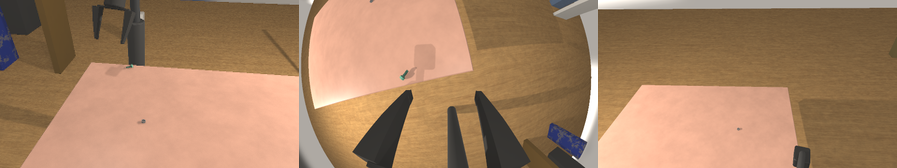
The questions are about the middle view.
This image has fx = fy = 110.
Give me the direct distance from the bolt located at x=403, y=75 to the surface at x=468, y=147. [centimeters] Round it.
131 cm.
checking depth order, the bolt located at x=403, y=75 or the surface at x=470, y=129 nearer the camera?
The bolt located at x=403, y=75.
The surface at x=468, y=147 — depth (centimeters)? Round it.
118 cm.
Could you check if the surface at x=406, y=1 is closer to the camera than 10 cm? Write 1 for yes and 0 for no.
0
